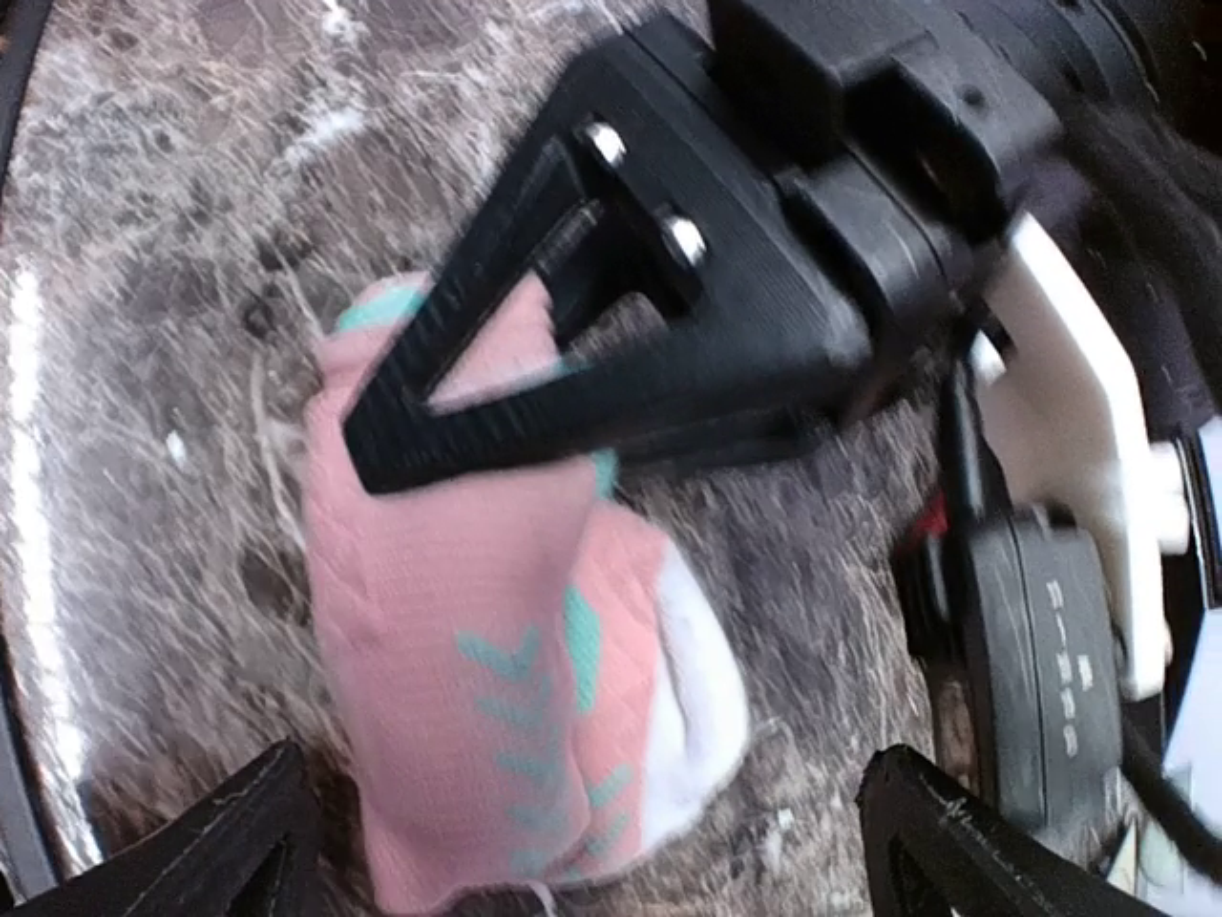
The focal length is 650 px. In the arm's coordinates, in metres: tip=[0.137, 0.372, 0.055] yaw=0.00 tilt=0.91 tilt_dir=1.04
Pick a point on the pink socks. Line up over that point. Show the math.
Pink socks: pixel (480, 688)
Going straight down, the gripper lands at: (481, 755)
Offset right in the image ≈ -0.018 m
Offset up in the image ≈ 0.017 m
Image right, in the arm's axes = (cos(yaw), sin(yaw)) = (cos(0.00), sin(0.00)) = (1.000, 0.000)
Image up, in the arm's axes = (-sin(yaw), cos(yaw)) = (0.000, 1.000)
Move = offset right * image right + offset up * image up = -0.018 * (1.000, 0.000) + 0.017 * (0.000, 1.000) = (-0.018, 0.017) m
New position = tip + move = (0.137, 0.372) + (-0.018, 0.017) = (0.119, 0.389) m
Distance to move = sqrt((-0.018)^2 + 0.017^2) = 0.025 m
Already lined up (within 0.02 m)? 0.025 >= 0.02, so no
